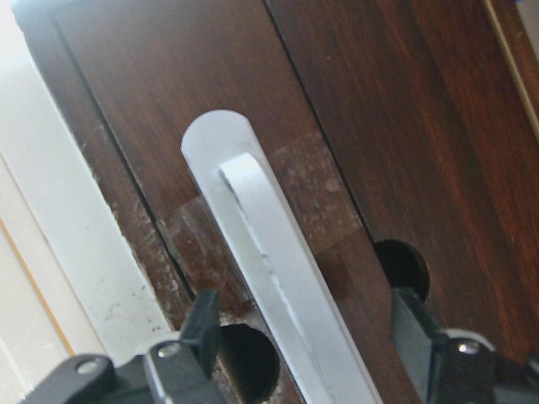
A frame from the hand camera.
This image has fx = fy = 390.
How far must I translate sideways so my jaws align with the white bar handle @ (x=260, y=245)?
0.016 m left.
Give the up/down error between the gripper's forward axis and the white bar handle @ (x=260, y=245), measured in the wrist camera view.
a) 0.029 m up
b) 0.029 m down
a
